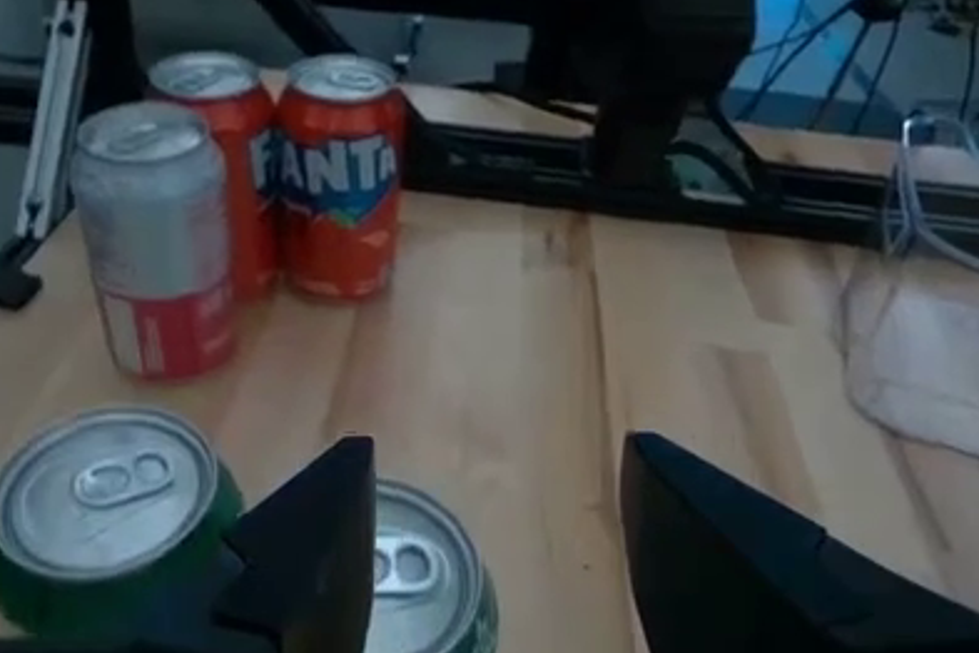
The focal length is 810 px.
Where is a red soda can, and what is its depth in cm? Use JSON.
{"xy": [210, 83], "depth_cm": 39.4}
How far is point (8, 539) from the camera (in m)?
0.186
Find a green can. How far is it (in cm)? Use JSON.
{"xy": [115, 497], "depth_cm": 19.7}
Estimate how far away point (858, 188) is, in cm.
58.6
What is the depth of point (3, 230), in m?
0.533
